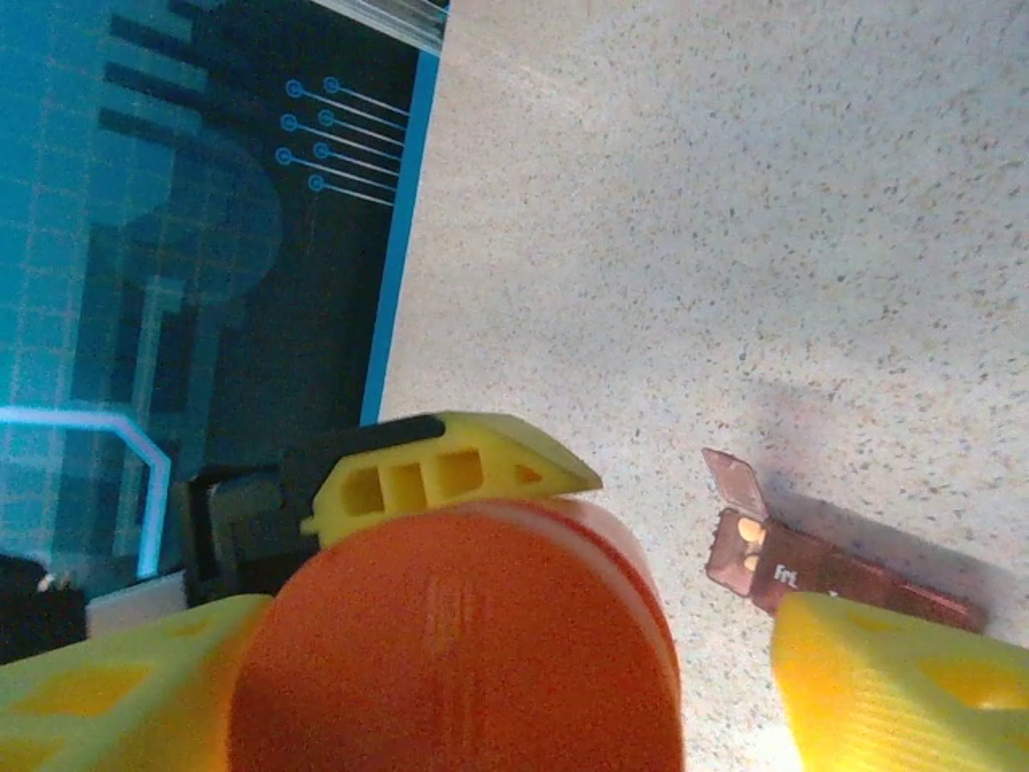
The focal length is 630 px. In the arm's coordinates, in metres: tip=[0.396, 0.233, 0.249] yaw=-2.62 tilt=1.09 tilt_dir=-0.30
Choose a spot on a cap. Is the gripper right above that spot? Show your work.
Cap: pixel (459, 645)
Going straight down, the gripper lands: right of the image
Error right in the image: about 0.020 m, after correcting for the viewing angle (in raw pixels, the point is left of the landing spot)
Error up in the image: about 0.001 m
Image right, in the arm's axes = (cos(yaw), sin(yaw)) = (cos(-2.62), sin(-2.62)) = (-0.867, -0.498)
Image up, in the arm's axes = (-sin(yaw), cos(yaw)) = (0.498, -0.867)
Move = error right * image right + error up * image up = 0.020 * (-0.867, -0.498) + 0.001 * (0.498, -0.867) = (-0.017, -0.011) m
Goal = tip + move = (0.396, 0.233) + (-0.017, -0.011) = (0.379, 0.222) m
Distance to move = sqrt((-0.017)^2 + (-0.011)^2) = 0.02025 m
Lined up (within 0.02 m)? 0.02025 >= 0.02, so no
